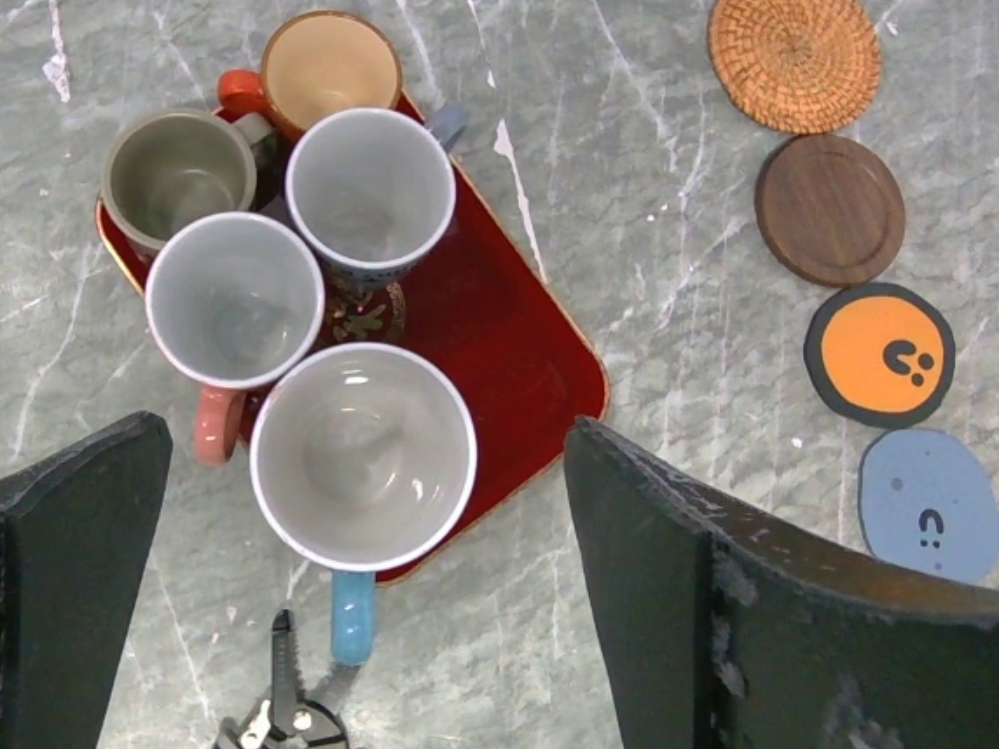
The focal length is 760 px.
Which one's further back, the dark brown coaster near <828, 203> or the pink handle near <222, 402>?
the dark brown coaster
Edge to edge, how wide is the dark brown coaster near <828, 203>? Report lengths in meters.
0.088 m
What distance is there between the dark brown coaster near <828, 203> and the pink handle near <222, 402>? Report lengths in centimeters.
35.5 cm
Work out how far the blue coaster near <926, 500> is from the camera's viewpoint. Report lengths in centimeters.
40.8 cm
